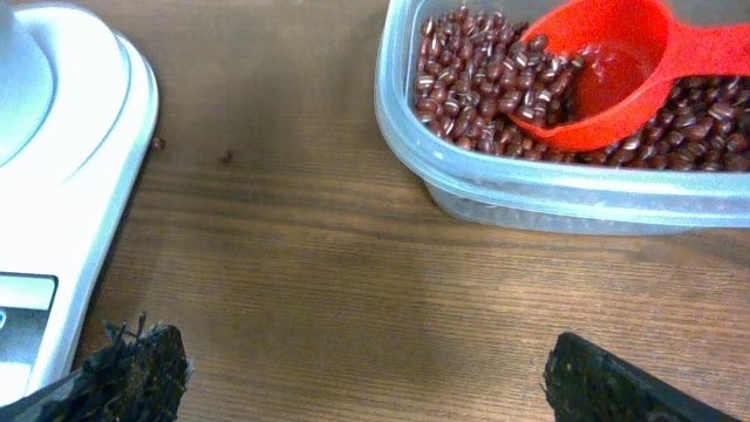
The gap from the gripper tips to the scoop is around 0.134 m.
Ignoring sideways offset, the scale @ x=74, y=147 is ahead of the fingertips along the gripper's pointing direction by 0.110 m.
To grasp the scale, the jaws have to slide left.
Seen from the wrist camera, the scale sits off the gripper axis vertically, at 0.022 m up.
